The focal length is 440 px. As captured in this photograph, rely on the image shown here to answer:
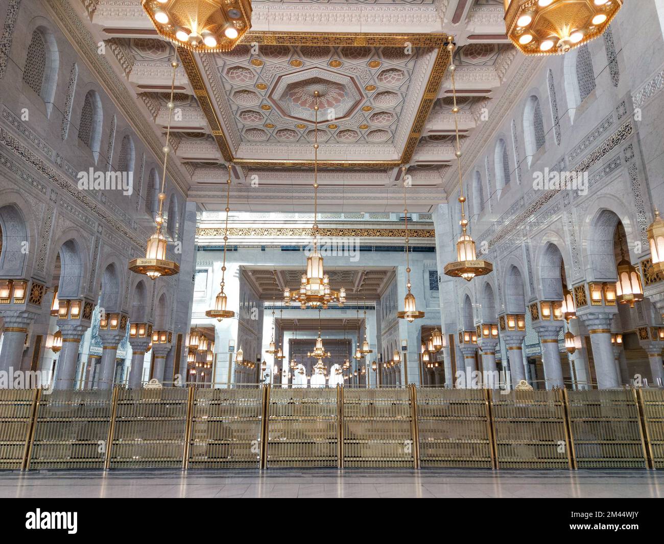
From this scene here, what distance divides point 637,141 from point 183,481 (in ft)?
22.6

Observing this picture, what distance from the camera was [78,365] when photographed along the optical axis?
55.8ft

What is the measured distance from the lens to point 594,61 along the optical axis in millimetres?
6656

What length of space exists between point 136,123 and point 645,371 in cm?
1690

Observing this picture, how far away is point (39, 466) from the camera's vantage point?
5500mm

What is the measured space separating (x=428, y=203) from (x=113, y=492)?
39.7 ft

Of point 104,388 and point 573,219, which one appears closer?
point 104,388

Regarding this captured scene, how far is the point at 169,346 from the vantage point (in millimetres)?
12930

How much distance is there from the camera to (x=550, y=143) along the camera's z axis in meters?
8.02

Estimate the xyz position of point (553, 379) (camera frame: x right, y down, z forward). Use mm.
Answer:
(3716, 1808, 7309)

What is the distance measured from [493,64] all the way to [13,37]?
849 centimetres

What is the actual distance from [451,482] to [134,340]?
363 inches

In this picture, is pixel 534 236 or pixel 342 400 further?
pixel 534 236

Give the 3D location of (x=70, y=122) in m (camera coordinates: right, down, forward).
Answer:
(-4.57, -2.61, 7.60)

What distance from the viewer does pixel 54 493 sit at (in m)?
4.11

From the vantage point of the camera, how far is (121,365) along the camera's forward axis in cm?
2095

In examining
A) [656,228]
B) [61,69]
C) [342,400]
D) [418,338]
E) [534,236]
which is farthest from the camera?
[418,338]

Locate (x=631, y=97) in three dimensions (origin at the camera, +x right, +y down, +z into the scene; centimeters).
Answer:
(392, -229, 571)

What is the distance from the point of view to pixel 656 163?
5.17m

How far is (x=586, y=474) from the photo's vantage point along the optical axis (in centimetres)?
509

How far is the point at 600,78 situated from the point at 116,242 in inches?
374
